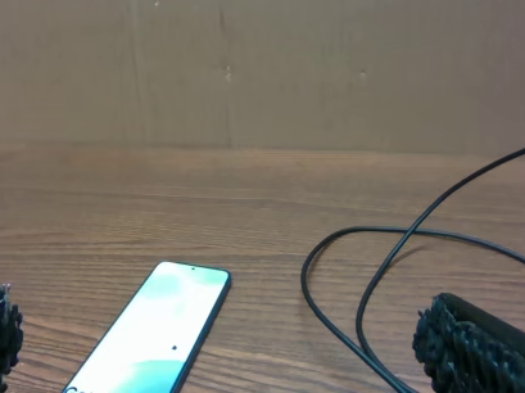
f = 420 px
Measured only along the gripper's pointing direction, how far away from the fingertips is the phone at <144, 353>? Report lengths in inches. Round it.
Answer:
6 inches
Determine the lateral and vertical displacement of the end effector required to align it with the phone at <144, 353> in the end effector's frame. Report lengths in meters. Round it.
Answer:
left 0.06 meters and down 0.19 meters
